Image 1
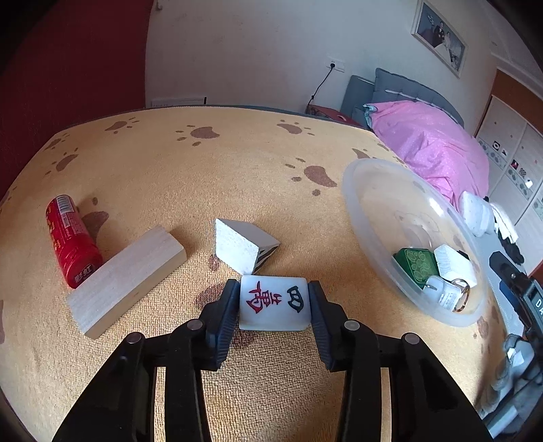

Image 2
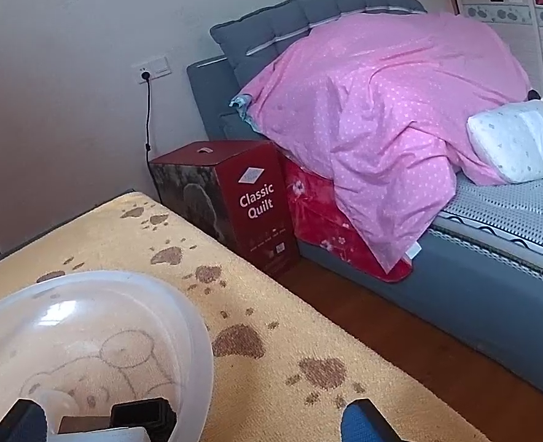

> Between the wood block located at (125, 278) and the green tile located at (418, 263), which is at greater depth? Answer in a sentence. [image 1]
When the wood block located at (125, 278) and the green tile located at (418, 263) are compared by camera distance, the farther is the green tile.
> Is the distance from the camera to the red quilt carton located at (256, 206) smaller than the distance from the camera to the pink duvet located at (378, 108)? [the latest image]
No
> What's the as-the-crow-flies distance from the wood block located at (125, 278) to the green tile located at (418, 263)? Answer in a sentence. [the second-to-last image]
distance from the wood block located at (125, 278) to the green tile located at (418, 263) is roughly 223 mm
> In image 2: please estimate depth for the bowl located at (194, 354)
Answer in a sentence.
The estimated depth of the bowl located at (194, 354) from the camera is 159 mm.
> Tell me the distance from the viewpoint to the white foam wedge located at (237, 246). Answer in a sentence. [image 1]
Judging by eye, the white foam wedge located at (237, 246) is 114 mm from the camera.
